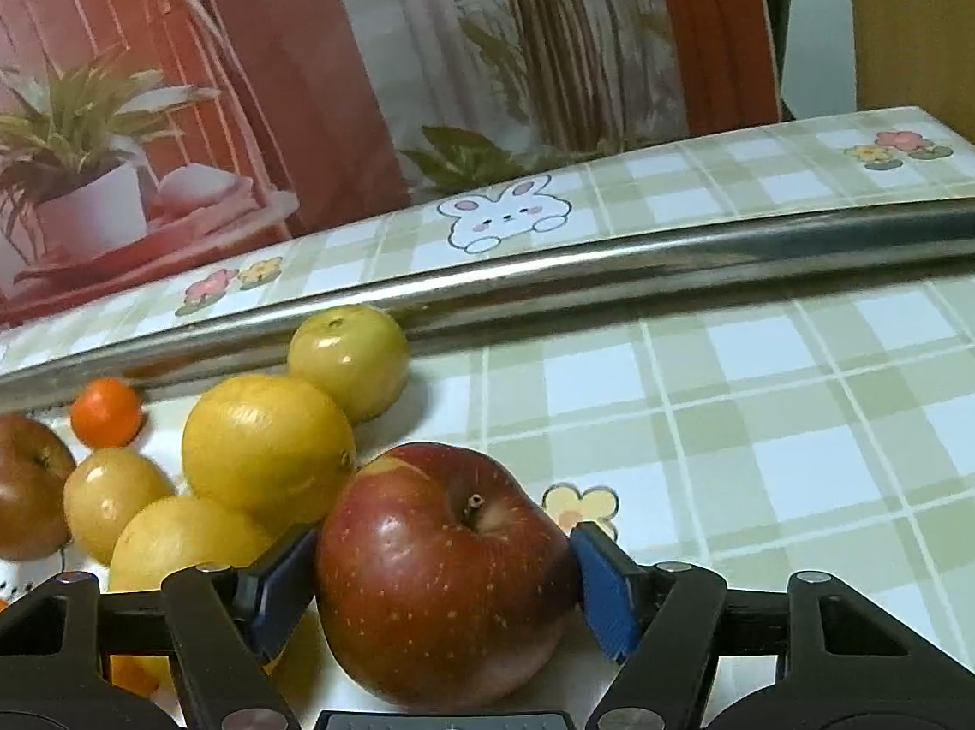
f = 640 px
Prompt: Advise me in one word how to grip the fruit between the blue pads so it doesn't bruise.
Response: Gently

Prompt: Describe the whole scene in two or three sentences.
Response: A black gripper with blue pads is closed around a piece of fruit on a table with a green and white checked cover. More round fruits in yellow, orange and other colours sit to the left, near a metal bar that crosses the table. Behind the table is a printed backdrop showing a potted plant and reddish drapery.

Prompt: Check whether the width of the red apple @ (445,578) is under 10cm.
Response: Yep.

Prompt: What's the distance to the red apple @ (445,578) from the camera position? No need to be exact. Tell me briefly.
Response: From the viewpoint of this photo, the red apple @ (445,578) is 11cm away.

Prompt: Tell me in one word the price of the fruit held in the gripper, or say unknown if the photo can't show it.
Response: Unknown

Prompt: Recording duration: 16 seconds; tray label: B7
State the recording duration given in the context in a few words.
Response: 16 seconds

